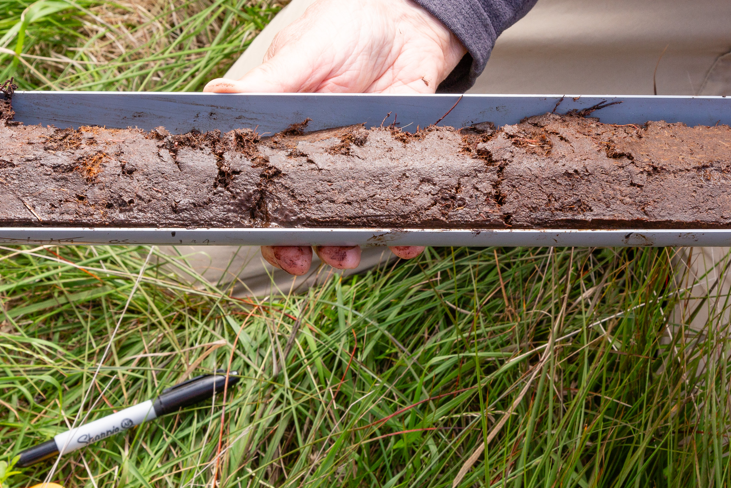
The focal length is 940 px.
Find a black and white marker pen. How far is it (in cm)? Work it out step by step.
Pixel: (132, 416)
Opposite edges: (16, 463), (234, 375)
Apparent span = sqrt((234 - 16)**2 + (463 - 375)**2) = 235 px
Actual span ~ 13.4 cm
Depth = focal length * actual span / apparent span = 940 * 13.4 / 235 = 53.6 cm
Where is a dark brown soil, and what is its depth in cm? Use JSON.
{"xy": [236, 176], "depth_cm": 42.1}
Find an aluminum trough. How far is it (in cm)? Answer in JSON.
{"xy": [268, 123], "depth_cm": 43.3}
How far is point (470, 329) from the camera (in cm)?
52.5
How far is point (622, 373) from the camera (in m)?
0.464
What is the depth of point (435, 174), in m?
0.422
